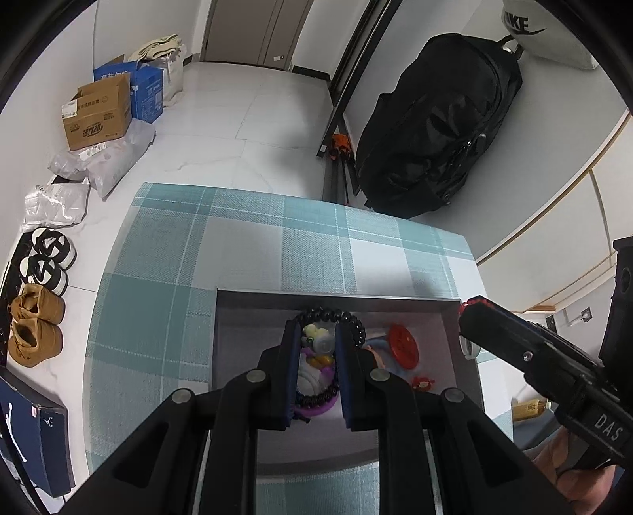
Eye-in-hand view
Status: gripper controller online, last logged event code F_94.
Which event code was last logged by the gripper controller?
F_94

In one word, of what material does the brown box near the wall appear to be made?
Cardboard

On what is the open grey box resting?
The open grey box is resting on a checked cloth.

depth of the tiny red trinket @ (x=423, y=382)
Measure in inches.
6.8 inches

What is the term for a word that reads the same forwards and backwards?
A palindrome

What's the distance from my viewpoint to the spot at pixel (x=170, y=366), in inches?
5.5 inches

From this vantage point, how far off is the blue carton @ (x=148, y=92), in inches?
26.3 inches

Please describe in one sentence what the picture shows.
A black gripper is positioned above an open grey box of small trinkets on a checked cloth, with shoes, packages and a black backpack in the surrounding room.

